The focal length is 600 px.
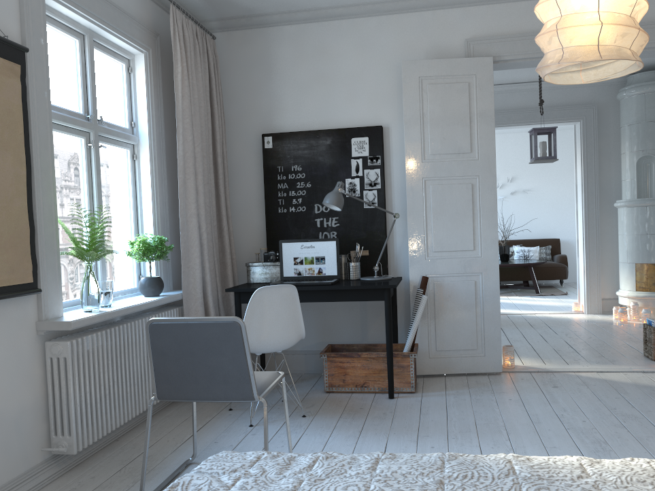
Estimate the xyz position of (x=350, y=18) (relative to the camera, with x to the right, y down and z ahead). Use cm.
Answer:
(18, -174, 467)

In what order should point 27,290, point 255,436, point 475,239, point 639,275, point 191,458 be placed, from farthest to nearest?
point 639,275 > point 475,239 > point 255,436 > point 191,458 > point 27,290

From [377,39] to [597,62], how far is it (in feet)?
9.10

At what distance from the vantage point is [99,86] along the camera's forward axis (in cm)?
370

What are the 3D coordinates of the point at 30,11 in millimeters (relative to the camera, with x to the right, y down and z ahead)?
(-1399, -1099, 2870)

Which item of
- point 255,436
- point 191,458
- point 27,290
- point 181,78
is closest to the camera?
point 27,290

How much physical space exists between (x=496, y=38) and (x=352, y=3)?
43.1 inches

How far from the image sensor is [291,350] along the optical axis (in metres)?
4.83

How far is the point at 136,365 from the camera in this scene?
3.46 meters

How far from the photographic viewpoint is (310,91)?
4.74 m

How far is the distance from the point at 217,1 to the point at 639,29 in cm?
333

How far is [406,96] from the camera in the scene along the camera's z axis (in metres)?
4.44

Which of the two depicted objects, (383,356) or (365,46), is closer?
(383,356)

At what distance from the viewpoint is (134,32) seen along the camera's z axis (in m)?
3.86

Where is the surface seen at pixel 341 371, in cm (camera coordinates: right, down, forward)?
(10, 87, 415)

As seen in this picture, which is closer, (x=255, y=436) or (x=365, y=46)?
(x=255, y=436)

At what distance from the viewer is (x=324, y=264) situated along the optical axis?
437cm

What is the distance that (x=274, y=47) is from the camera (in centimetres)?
479

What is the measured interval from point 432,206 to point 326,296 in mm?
1088

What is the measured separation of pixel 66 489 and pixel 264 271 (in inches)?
82.5

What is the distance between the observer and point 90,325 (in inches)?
129

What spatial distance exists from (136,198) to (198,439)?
166cm

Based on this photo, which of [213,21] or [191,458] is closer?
[191,458]
